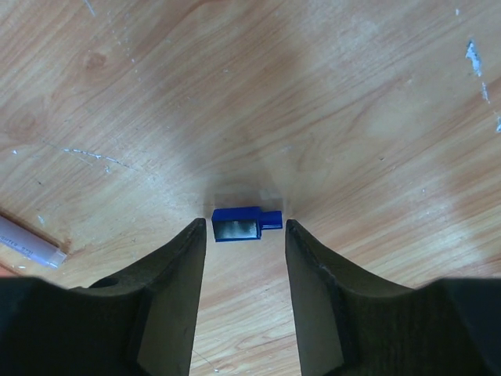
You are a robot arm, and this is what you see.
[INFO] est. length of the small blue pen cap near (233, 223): 33 mm
